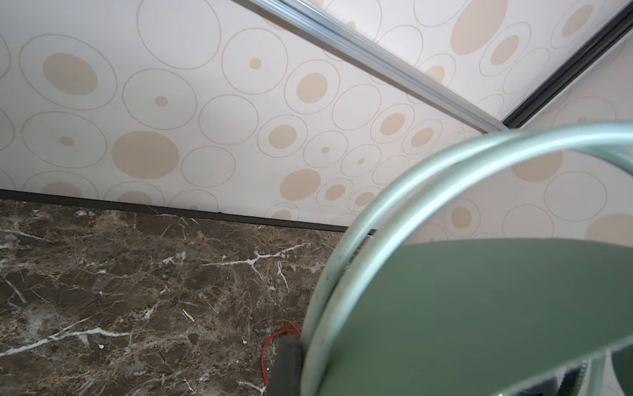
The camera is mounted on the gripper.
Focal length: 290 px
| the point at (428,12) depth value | 47 centimetres |
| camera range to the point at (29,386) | 33 centimetres |
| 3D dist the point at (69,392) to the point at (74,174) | 31 centimetres |
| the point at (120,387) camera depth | 38 centimetres |
